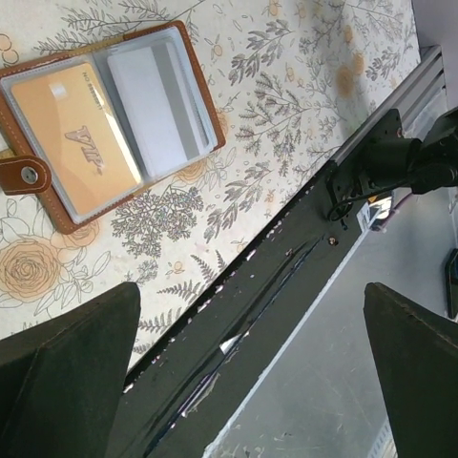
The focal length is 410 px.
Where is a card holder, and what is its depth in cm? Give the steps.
Pixel: (76, 105)
Opposite edges: (74, 51), (123, 201)
Size in the image = sqrt((123 - 74)^2 + (201 - 51)^2) = 158 px
Physical size ≈ 10.1 cm
Distance = focal length * physical size / size in the image = 410 * 10.1 / 158 = 26.2 cm
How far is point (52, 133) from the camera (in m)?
0.25
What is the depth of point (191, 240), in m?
0.35
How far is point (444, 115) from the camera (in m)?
0.48
